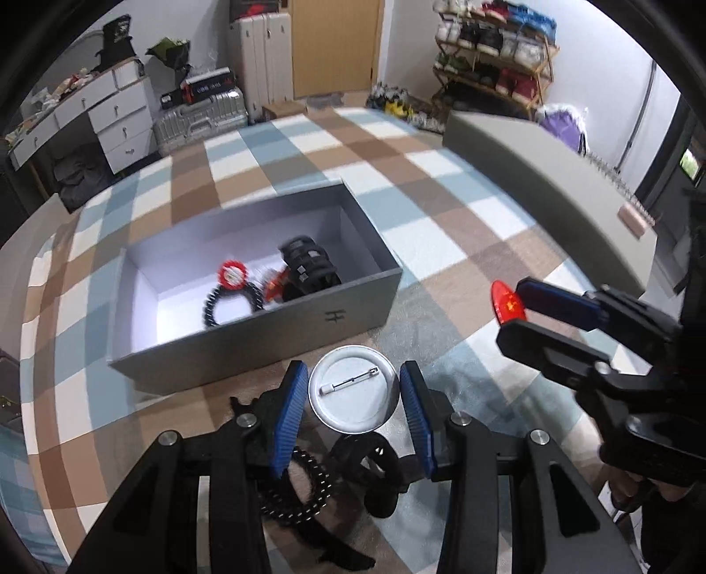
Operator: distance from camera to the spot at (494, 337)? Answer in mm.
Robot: 199 mm.
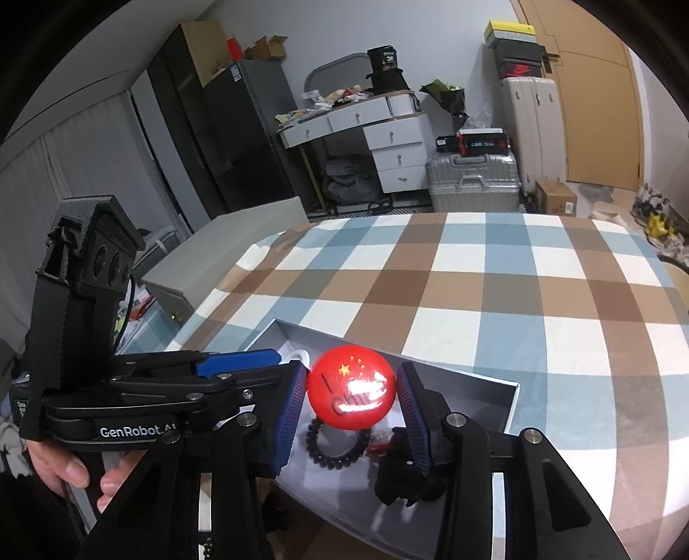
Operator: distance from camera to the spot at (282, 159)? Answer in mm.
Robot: 1708 mm.
